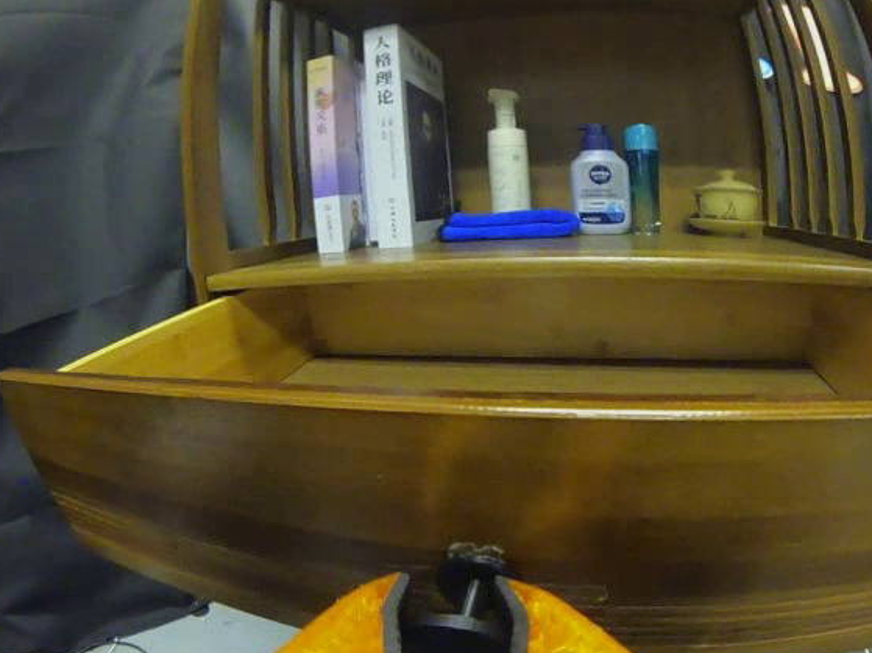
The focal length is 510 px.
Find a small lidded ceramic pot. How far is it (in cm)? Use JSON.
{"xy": [727, 201], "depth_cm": 45.7}
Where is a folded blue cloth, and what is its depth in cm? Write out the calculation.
Pixel: (510, 220)
Endpoints: (441, 228), (579, 222)
Span in the image = √((579 - 441)² + (228 - 222)²) = 138 px
Real span ≈ 13.6 cm
Depth = focal length × real span / span in the image = 510 × 13.6 / 138 = 50.3 cm
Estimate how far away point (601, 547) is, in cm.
13.9
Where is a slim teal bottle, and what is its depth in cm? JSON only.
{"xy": [643, 176], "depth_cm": 48.4}
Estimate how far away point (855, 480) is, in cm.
11.1
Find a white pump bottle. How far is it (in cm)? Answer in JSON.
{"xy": [510, 155], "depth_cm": 50.3}
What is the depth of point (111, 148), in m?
0.692
